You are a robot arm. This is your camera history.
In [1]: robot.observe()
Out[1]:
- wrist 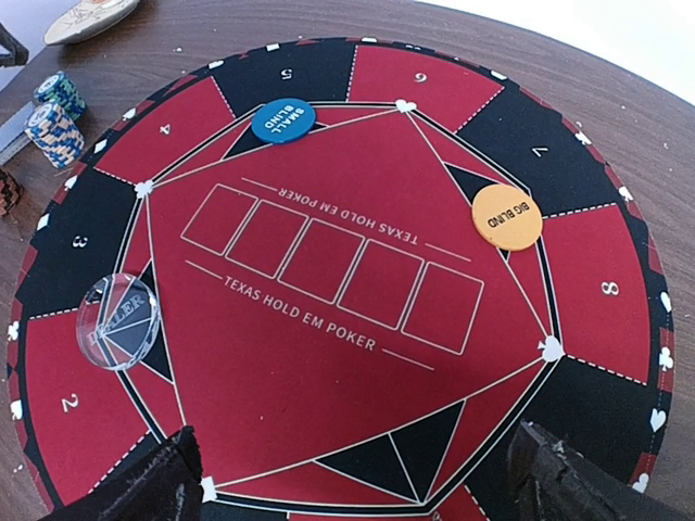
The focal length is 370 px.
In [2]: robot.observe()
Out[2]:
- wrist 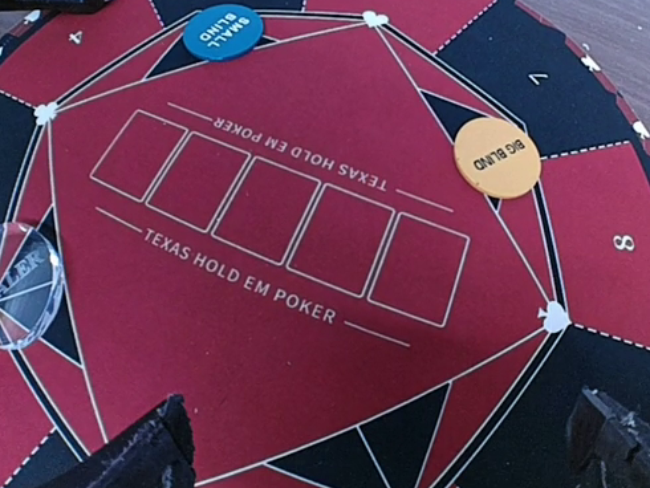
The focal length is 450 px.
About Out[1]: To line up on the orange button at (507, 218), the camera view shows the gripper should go up.
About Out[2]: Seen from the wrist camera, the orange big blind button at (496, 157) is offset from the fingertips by 5.9 cm right.
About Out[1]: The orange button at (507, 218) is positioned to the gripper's right.
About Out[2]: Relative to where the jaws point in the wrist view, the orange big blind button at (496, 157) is 1.1 cm up.
